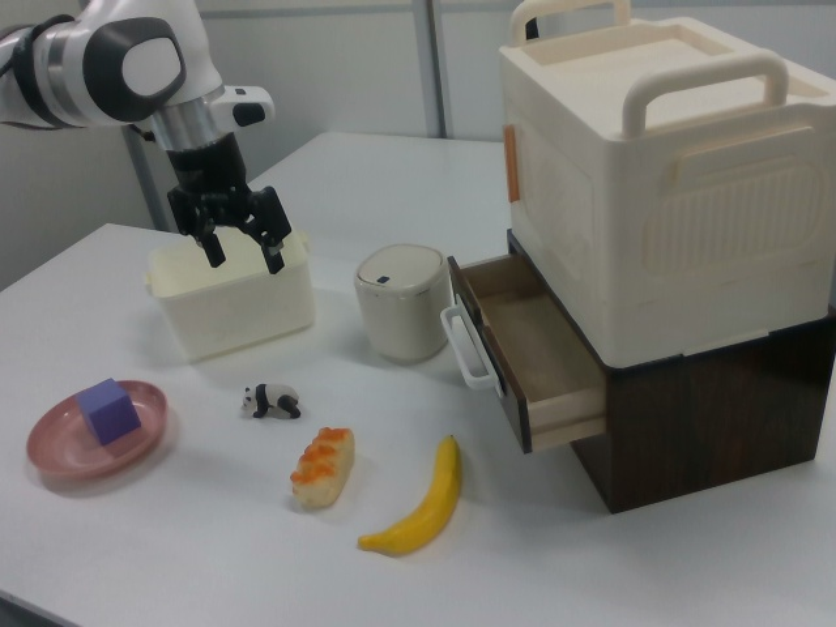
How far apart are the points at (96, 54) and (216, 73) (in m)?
0.154
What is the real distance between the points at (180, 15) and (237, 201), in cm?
20.1
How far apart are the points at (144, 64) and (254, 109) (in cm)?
13.9
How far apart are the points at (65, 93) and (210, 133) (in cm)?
15.2
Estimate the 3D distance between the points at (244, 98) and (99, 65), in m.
0.168
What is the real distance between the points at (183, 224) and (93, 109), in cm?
24.1
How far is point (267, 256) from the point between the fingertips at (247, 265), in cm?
5.5
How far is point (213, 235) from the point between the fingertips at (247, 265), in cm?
5.7
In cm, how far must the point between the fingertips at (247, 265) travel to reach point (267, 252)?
5.8
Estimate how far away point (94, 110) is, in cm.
71.6
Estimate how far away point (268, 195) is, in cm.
87.2
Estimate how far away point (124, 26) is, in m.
0.713
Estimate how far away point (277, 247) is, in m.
0.914
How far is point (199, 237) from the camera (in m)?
0.943
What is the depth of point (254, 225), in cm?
89.5
